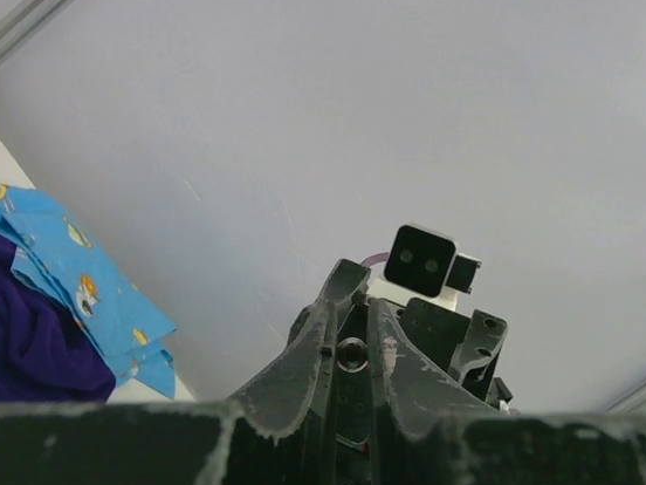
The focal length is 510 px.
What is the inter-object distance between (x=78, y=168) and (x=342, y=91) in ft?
1.41

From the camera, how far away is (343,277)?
0.31m

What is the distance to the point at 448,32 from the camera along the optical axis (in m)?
0.72

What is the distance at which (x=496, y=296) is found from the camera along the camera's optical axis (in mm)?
741

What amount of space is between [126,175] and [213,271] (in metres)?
0.20

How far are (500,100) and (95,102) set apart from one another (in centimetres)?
61.5

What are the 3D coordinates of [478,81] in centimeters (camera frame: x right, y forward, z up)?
(22.6, 72.1, 23.4)

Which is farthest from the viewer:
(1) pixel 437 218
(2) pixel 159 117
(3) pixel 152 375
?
(2) pixel 159 117

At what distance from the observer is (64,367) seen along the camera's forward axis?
522 mm

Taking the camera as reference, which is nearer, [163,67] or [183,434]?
[183,434]

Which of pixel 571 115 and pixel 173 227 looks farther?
pixel 173 227

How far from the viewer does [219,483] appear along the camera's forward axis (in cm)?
3.2

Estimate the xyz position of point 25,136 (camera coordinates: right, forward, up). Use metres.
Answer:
(-0.467, 0.829, 0.167)

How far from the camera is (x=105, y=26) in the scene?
31.38 inches

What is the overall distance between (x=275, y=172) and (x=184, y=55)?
0.23m

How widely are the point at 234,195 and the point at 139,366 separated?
0.918 ft

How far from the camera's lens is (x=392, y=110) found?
0.74 metres

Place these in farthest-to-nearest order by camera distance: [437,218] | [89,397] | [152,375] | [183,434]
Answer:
1. [437,218]
2. [152,375]
3. [89,397]
4. [183,434]

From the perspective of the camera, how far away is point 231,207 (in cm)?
79.1

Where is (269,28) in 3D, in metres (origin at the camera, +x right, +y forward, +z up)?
(-0.078, 0.762, 0.318)

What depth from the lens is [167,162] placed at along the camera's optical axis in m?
0.80

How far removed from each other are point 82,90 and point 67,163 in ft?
0.38

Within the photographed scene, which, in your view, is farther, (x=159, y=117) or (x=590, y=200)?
(x=159, y=117)
